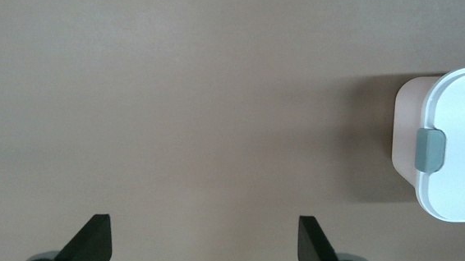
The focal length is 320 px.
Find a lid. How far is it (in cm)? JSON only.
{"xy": [450, 137], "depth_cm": 45.7}
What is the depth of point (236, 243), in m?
0.66
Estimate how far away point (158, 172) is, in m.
0.63
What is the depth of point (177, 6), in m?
0.58
